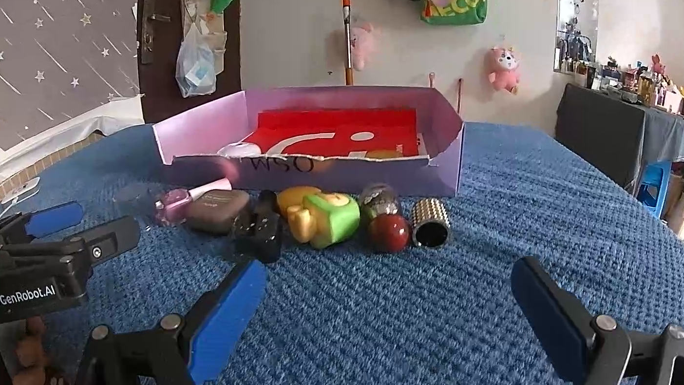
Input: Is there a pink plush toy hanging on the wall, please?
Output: Yes, a pink plush toy is hanging on the wall.
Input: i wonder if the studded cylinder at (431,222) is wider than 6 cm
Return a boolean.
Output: false
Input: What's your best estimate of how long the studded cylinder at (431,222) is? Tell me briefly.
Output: Looks like 3.5 cm.
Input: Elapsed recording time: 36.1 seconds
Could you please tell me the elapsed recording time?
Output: 36.1 seconds
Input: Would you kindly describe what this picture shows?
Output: Gripper jaws with blue pads are held over a blue textured cloth where a row of small objects sits in front of an open purple box, with a wall and a cluttered table in the background.
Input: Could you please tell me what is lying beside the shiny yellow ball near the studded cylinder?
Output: The shiny ball near the studded cylinder is actually red, not yellow, and a clear, glassy-looking object lies beside it.
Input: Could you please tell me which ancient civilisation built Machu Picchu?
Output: The Inca civilisation
